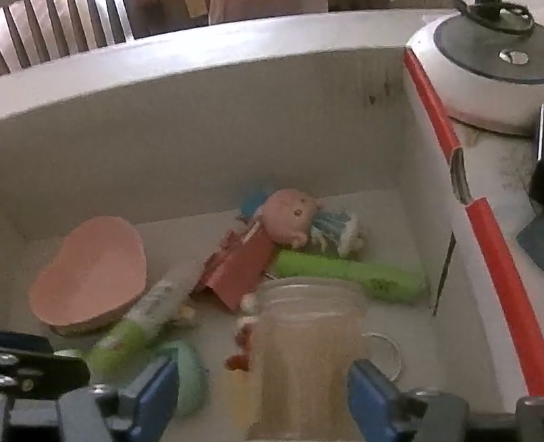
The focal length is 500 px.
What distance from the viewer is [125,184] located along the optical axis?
301 millimetres

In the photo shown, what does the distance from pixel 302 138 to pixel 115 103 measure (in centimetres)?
10.6

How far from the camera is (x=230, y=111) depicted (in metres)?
0.270

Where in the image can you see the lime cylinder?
(355, 274)

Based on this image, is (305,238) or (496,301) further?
(305,238)

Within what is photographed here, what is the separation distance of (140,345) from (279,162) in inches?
5.20

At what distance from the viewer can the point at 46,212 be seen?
0.313 metres

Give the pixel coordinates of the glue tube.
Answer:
(146, 315)

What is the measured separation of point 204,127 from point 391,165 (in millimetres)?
113

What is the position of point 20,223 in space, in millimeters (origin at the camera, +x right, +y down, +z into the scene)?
(-173, -1, 317)

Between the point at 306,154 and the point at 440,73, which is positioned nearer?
the point at 306,154

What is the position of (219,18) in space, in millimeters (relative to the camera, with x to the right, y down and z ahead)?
(-98, -382, 893)

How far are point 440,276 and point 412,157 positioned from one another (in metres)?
0.068

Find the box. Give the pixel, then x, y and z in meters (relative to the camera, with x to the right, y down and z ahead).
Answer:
(430, 129), at (0.070, -0.041, 0.212)

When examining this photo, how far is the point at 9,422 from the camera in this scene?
0.247 ft

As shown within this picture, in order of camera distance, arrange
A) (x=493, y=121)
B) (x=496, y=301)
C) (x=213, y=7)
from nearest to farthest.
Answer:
(x=496, y=301)
(x=493, y=121)
(x=213, y=7)

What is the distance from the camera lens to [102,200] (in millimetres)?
309

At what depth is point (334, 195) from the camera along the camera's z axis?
31.5cm

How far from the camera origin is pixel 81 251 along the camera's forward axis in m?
0.267

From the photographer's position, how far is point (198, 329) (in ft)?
0.867
